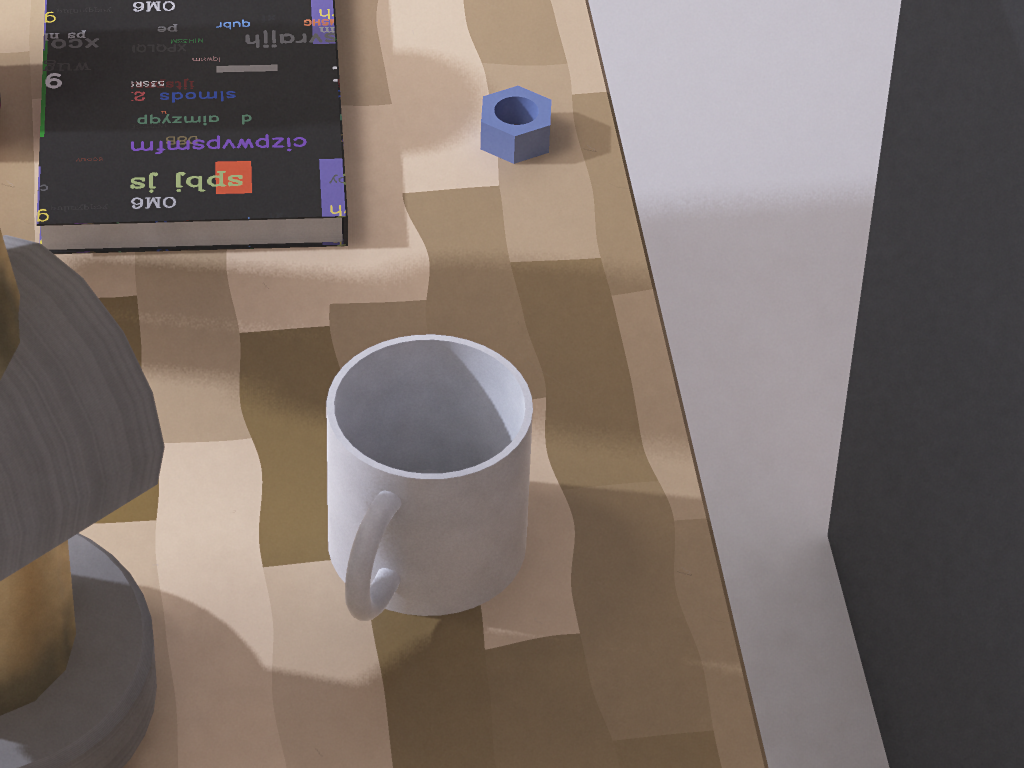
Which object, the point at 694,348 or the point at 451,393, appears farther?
the point at 694,348

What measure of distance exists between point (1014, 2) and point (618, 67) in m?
1.030

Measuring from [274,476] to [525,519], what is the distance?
0.117 meters

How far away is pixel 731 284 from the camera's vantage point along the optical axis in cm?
272.3

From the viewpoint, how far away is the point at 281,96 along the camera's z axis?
1571 mm

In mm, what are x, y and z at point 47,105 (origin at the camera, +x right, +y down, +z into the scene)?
(-214, -129, 1562)

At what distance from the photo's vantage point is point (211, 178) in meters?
1.528

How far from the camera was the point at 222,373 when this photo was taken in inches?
57.63

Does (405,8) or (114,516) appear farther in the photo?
(405,8)

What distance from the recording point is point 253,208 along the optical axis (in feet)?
4.969

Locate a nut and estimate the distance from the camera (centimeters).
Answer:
(515, 124), 159.0 centimeters

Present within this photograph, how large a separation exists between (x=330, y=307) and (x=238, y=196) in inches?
2.77

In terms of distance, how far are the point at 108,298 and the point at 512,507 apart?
0.812ft

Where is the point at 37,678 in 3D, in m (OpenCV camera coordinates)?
(-0.179, 0.111, 1.277)

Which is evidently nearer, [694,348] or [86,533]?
[86,533]

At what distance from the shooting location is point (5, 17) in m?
1.637

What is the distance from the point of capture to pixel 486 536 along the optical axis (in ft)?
4.413

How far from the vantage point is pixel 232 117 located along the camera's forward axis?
156.0 cm
